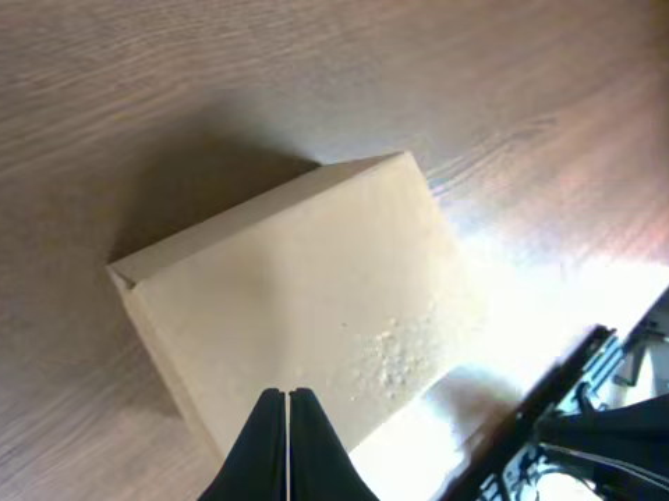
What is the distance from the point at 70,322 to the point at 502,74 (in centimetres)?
49.1

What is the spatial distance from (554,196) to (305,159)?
37.0 centimetres

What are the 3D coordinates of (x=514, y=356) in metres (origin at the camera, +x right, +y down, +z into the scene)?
(0.220, 0.131, 0.574)

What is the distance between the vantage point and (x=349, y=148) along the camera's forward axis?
0.40 m

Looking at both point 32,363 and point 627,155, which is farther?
point 627,155

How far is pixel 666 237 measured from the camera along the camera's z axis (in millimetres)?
801

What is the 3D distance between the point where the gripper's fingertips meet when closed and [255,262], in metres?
0.16

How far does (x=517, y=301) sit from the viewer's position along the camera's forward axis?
56.7 cm

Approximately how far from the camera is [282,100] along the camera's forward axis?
14.13 inches

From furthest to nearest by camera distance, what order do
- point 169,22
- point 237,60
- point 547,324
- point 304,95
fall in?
point 547,324
point 304,95
point 237,60
point 169,22

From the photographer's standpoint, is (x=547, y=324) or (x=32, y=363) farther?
(x=547, y=324)

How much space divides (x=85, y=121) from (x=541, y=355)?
0.58 meters

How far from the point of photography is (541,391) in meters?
0.62

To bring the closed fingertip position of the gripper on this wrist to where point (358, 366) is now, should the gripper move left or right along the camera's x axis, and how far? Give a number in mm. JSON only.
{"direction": "right", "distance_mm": 24}

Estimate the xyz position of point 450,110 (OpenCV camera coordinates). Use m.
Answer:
(0.117, -0.143, 0.472)

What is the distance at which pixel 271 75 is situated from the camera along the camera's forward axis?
35.1 centimetres

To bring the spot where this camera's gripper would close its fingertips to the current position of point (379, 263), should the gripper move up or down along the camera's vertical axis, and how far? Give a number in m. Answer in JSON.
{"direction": "up", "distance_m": 0.025}

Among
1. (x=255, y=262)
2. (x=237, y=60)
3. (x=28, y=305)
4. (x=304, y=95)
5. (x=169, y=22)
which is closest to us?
(x=255, y=262)

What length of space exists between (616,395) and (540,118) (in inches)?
16.77

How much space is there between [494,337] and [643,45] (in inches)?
19.83

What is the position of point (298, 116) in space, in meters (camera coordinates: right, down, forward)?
(-0.030, -0.110, 0.370)

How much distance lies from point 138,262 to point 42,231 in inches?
2.67

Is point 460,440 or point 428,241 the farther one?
point 460,440

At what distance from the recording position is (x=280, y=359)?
0.26 metres

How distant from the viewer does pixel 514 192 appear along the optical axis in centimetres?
54.6

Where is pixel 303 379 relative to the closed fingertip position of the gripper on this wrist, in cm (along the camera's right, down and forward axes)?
(-0.9, 4.3, 17.3)

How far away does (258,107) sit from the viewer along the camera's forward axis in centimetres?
34.8
